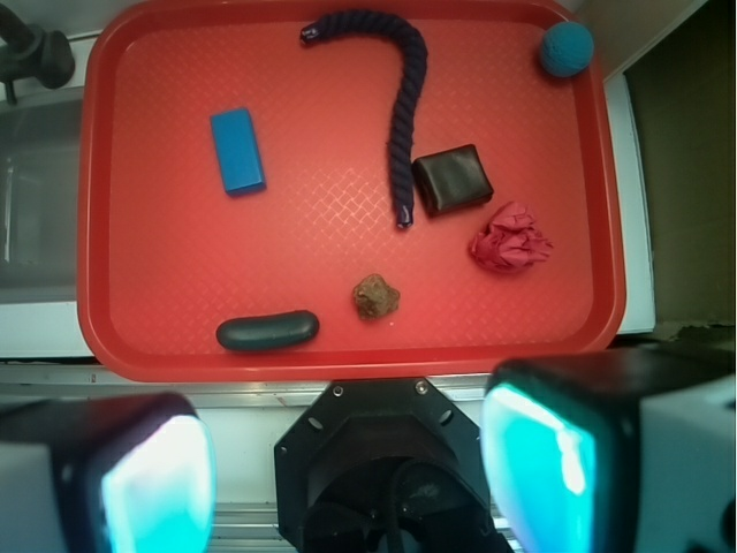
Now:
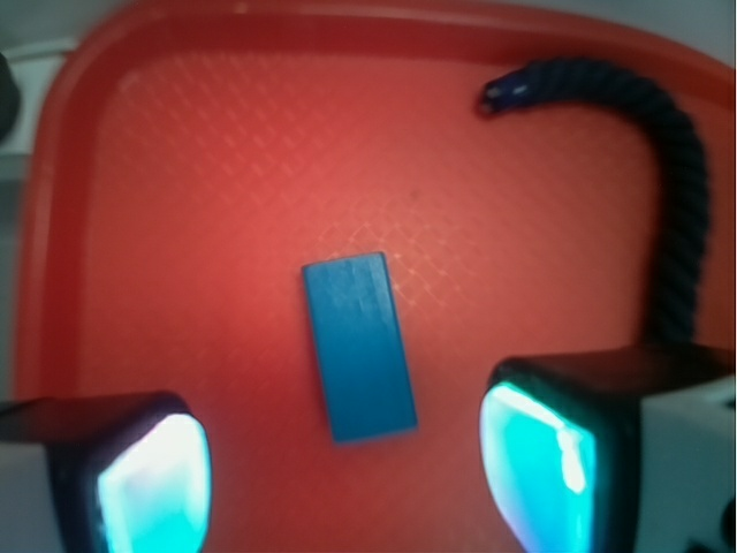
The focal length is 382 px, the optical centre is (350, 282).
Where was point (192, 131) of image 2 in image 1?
[162, 67]
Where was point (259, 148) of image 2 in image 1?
[193, 72]
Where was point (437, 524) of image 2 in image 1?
[285, 245]
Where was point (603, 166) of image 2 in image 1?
[370, 65]
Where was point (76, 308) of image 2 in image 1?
[108, 151]
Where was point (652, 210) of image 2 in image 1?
[399, 85]
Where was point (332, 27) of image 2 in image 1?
[225, 12]
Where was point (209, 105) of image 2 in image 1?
[169, 54]
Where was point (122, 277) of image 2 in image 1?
[130, 136]
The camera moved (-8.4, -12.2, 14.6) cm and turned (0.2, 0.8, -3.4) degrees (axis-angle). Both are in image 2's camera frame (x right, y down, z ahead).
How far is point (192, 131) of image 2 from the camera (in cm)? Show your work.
Match in image 1: (162, 67)
Lens distortion: too large to triangulate
Estimated depth: about 14.5 cm
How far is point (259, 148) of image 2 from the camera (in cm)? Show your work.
Match in image 1: (193, 72)
Lens distortion: too large to triangulate
Estimated depth: about 14.6 cm
